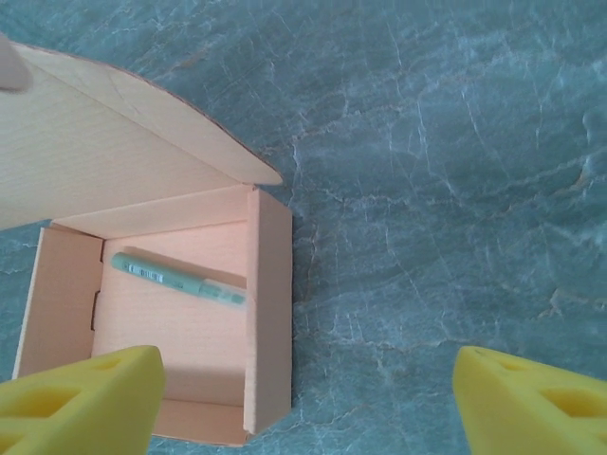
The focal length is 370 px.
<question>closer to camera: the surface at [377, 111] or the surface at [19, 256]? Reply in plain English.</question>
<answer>The nearer one is the surface at [377, 111].</answer>
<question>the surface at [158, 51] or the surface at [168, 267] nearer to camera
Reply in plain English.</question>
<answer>Should be the surface at [168, 267].</answer>
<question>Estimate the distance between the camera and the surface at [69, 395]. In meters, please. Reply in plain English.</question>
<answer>Looks like 0.069 m.</answer>
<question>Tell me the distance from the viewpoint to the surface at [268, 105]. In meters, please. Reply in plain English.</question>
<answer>Its depth is about 0.229 m.</answer>
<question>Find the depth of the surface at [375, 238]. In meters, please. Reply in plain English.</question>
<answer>Maybe 0.183 m.</answer>
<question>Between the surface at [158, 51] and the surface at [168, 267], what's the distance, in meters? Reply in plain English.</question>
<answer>Estimated: 0.176 m.</answer>
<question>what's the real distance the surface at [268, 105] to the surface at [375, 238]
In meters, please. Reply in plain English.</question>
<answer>Around 0.109 m.</answer>
